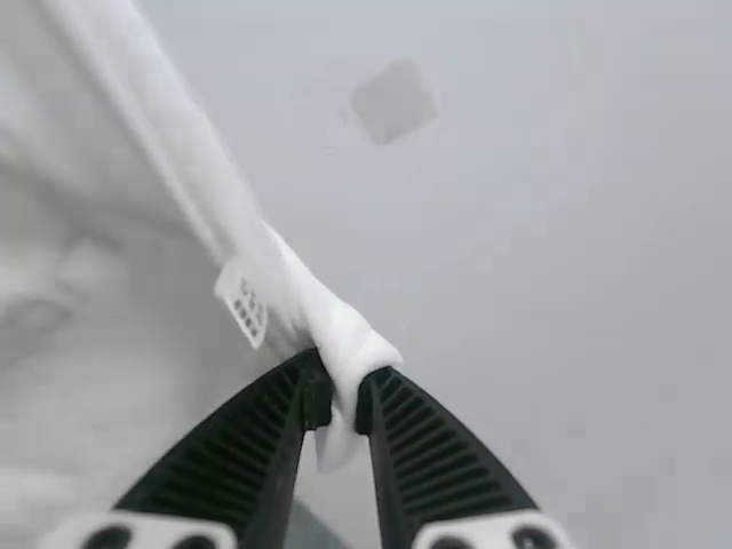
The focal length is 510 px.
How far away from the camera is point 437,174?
415 millimetres

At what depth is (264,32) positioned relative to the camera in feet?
1.22

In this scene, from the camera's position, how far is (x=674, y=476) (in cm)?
55.1

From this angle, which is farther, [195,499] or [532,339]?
[532,339]

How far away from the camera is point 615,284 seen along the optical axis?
45.3cm

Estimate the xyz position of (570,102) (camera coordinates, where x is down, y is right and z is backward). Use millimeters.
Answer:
(-130, 145, -390)

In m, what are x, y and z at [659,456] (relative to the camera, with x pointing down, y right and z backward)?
(0.189, 0.294, -0.539)

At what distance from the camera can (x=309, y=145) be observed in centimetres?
40.7

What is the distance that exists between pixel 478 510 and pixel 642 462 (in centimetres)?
55.4

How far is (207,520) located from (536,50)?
0.39 m

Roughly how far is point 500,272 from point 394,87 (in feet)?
0.59

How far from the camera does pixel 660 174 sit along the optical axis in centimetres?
41.1

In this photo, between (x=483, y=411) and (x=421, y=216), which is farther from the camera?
(x=483, y=411)

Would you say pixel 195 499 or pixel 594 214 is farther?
pixel 594 214

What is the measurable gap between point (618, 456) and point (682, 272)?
0.702 ft

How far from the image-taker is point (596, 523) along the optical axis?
583 mm

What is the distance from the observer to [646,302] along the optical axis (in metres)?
0.46
